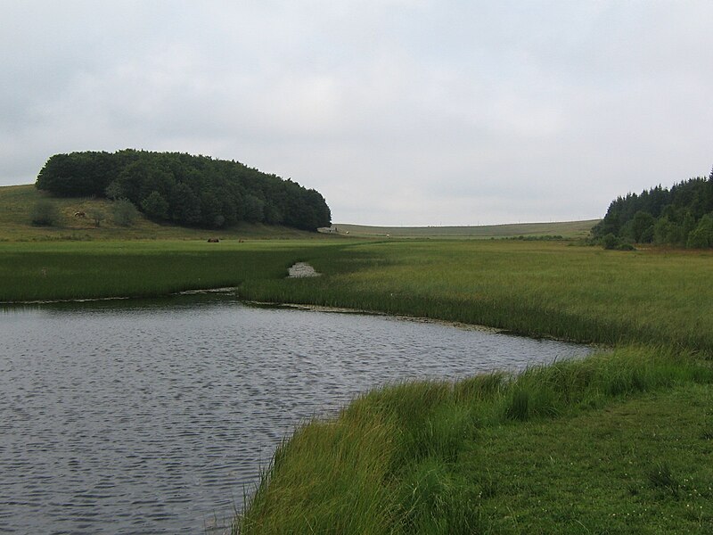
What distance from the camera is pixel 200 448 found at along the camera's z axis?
12.4 m

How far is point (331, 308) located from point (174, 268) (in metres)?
23.3

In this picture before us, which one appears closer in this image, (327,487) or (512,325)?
(327,487)

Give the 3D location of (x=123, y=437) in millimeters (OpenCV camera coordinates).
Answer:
(-5102, 3717, 13055)

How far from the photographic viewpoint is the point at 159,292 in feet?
135

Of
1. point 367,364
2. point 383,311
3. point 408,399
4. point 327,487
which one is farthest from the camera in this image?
point 383,311

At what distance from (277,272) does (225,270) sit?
524 cm

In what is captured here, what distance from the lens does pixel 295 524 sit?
741cm

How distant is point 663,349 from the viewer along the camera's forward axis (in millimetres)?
18156

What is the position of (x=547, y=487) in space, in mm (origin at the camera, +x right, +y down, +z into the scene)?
(2772, 3186, 8648)

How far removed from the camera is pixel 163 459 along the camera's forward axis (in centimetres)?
1180

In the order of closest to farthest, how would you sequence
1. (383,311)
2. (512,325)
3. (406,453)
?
1. (406,453)
2. (512,325)
3. (383,311)

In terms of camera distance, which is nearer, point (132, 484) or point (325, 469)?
point (325, 469)

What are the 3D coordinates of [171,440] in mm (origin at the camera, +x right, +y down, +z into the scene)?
(-4000, 3730, 12898)

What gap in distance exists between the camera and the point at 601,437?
10758 mm

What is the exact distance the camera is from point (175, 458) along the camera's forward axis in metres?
11.8

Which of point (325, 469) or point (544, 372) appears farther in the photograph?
point (544, 372)

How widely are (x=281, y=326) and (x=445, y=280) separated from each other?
16.9m

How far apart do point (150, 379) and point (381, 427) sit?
32.3 ft

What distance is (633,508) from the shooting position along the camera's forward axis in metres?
7.81

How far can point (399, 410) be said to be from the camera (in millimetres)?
12664

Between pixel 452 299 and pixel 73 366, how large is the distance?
21.6 meters

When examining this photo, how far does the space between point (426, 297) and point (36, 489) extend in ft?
91.6
